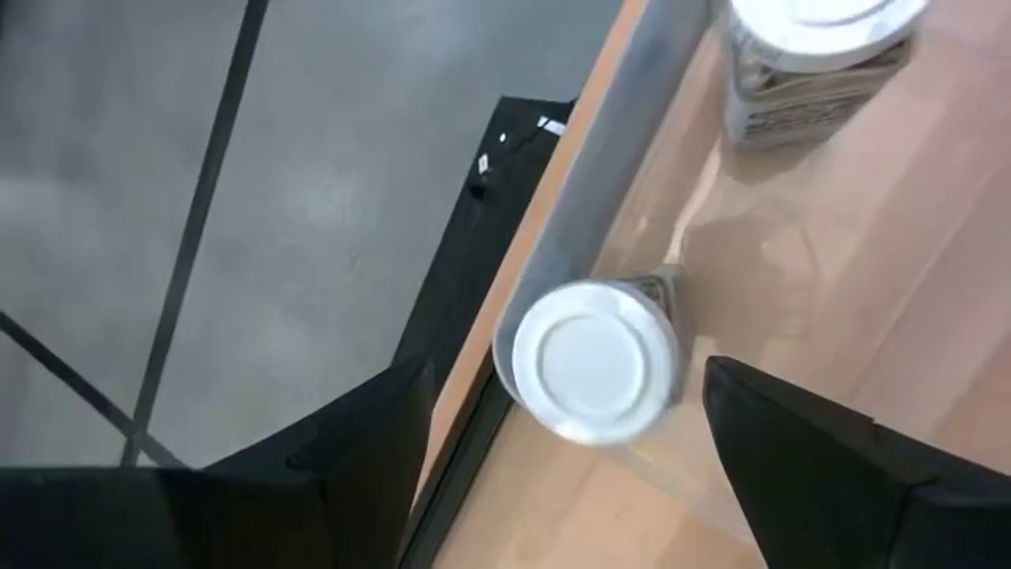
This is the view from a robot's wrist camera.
Operator: Looking at the picture, what's the actual width of the white-capped jar @ (593,362)? (Unit: mm)
Robot: 46
Operator: Please report the distance between the lens and the white-capped jar @ (593,362). (Unit: mm)
Robot: 133
